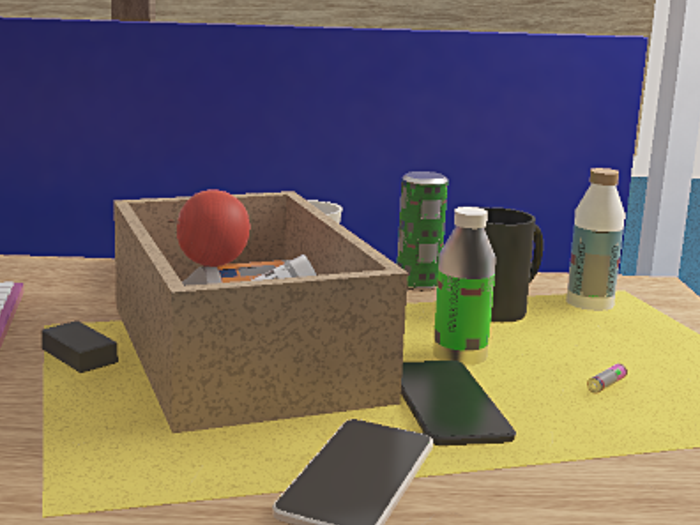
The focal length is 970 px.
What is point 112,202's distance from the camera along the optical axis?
1.438 meters

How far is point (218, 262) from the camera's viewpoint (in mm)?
939

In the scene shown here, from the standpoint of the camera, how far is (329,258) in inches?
37.39

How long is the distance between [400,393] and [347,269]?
0.432 ft

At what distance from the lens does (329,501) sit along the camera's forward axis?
67.7 centimetres

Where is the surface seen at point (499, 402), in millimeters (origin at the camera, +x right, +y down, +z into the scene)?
(131, 122, 863)

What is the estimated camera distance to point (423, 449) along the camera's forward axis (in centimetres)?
75.5

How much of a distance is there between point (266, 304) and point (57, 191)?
76.9cm

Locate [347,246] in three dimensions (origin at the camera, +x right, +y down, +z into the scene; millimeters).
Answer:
(-3, -15, 903)

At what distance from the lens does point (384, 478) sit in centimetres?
71.1

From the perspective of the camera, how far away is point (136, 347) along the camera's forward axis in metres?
0.920

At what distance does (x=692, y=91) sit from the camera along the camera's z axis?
97.62 inches

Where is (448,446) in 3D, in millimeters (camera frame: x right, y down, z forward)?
(77, 146, 780)

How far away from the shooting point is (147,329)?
0.856 metres

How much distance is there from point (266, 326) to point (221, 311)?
1.57 inches
